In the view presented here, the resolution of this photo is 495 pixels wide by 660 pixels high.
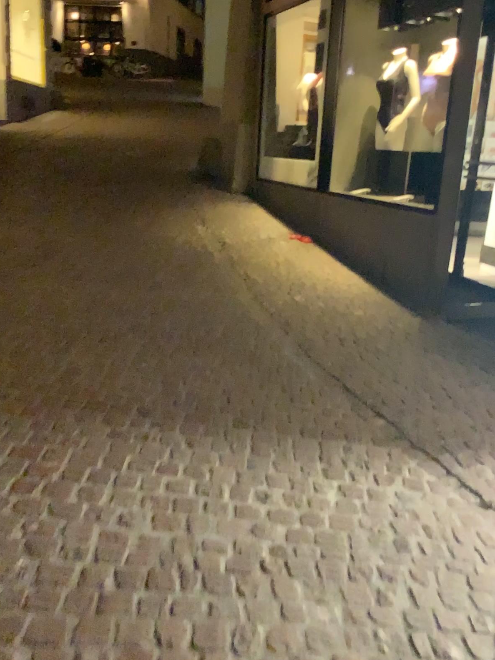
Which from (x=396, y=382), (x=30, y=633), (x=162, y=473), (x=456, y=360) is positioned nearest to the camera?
(x=30, y=633)

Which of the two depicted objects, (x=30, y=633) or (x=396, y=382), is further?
(x=396, y=382)

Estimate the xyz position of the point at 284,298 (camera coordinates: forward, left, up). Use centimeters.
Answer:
(471, -26, 23)

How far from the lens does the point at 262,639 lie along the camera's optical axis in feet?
5.80

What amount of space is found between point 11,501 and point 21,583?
0.39m

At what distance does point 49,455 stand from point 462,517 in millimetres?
1569

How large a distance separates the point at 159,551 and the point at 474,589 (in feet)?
3.31

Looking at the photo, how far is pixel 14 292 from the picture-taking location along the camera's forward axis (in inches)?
160

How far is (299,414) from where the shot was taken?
3117 mm

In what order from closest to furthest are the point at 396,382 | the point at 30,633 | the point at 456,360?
the point at 30,633, the point at 396,382, the point at 456,360

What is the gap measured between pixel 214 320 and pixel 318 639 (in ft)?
8.29

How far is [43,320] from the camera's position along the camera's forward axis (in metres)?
3.69

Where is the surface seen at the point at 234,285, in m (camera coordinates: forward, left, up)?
(4.85, 0.10, 0.32)

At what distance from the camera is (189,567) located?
2002mm

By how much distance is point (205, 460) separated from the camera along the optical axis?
261cm

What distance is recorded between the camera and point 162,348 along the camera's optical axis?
3.58 m

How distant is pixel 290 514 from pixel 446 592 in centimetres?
58

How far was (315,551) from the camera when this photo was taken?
7.10 feet

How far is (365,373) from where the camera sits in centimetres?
364

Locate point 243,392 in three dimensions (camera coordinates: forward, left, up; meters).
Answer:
(3.24, 0.02, -0.31)

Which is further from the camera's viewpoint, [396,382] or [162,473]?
[396,382]

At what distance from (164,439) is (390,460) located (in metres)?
0.97
